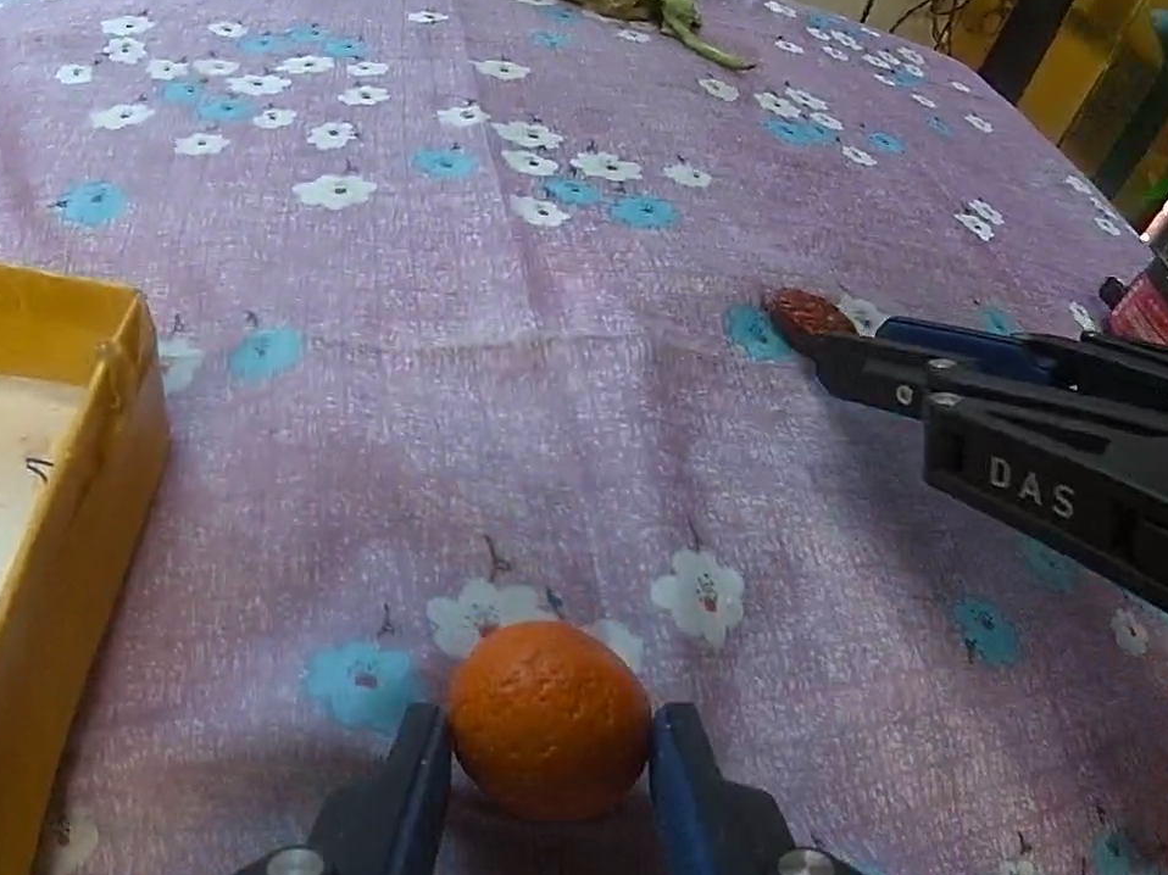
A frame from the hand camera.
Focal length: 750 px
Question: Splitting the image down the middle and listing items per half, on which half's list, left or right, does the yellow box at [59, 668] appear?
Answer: left

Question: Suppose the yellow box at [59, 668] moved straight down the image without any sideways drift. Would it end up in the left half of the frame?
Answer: yes

